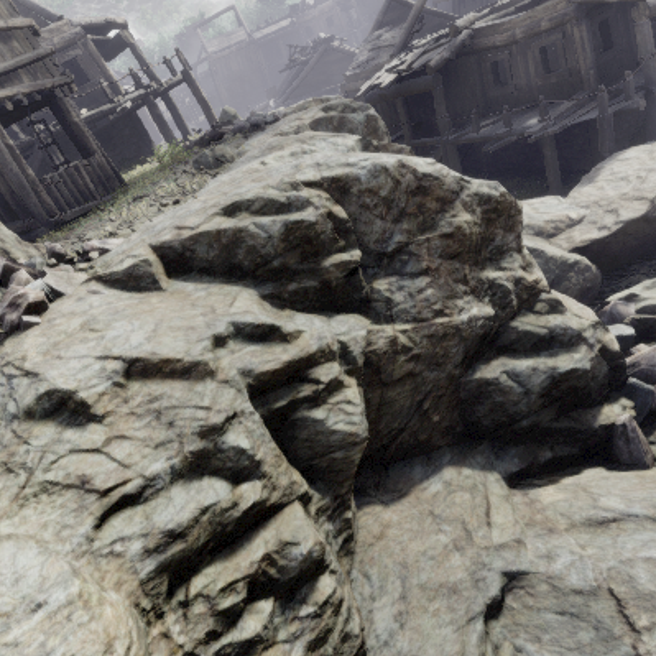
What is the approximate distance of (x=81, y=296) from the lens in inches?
228

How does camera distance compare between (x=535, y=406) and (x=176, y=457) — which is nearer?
(x=176, y=457)

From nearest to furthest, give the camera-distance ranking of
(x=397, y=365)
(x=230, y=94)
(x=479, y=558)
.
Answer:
(x=479, y=558)
(x=397, y=365)
(x=230, y=94)

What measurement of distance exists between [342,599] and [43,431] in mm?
3076

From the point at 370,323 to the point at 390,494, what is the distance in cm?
243

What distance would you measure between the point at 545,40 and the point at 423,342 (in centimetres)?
1735

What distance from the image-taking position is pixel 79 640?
9.49ft

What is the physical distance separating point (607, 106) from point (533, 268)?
10602 mm

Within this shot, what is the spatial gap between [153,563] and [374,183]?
236 inches

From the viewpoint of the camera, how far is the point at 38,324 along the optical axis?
5178 mm

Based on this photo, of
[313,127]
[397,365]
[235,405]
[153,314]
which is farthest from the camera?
[313,127]

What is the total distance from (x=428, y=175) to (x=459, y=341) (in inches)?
99.0

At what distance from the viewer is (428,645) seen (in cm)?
529

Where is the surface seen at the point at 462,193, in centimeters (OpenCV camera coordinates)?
(201, -196, 829)

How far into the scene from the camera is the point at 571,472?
8.42m

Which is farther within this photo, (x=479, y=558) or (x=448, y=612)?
(x=479, y=558)

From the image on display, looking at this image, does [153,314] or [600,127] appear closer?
[153,314]

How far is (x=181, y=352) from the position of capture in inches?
195

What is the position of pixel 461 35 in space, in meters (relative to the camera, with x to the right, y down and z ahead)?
(5.25, -11.41, 22.83)

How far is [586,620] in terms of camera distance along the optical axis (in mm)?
5683

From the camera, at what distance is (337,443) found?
5641mm

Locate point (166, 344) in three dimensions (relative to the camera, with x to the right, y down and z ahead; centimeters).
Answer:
(-155, 18, 503)

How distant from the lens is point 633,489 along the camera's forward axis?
7.36 meters
